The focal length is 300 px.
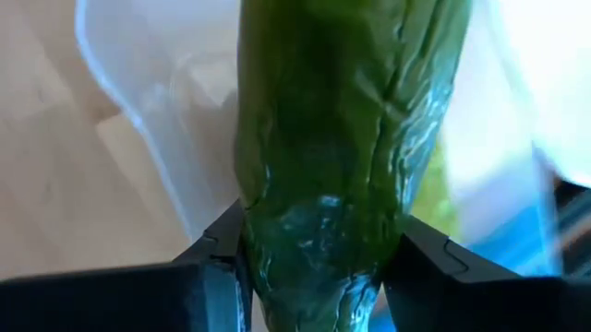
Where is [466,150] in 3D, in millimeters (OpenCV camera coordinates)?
(120, -11, 207)

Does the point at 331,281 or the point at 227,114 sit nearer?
the point at 331,281

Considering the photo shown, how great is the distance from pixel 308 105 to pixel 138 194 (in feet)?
0.432

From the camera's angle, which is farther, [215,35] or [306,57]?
[215,35]

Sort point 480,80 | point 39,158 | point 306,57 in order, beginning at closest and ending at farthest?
point 306,57
point 39,158
point 480,80

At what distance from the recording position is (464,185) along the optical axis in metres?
0.210

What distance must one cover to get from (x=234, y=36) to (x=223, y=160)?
0.067 meters

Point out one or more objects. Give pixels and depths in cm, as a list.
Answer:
- green pod (342, 148): 6.0 cm

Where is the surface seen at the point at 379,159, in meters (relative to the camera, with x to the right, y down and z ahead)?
(0.018, -0.001, 0.062)

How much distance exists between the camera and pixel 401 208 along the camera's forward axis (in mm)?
69

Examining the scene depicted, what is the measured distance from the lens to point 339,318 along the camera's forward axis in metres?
0.078

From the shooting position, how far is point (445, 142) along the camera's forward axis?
7.95 inches

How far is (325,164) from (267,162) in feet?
0.040

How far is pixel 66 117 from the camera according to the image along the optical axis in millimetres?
143

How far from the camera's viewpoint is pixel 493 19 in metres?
0.200

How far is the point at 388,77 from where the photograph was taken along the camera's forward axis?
0.183 feet

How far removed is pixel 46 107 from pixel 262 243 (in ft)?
0.456

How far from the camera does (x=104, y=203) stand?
0.152m
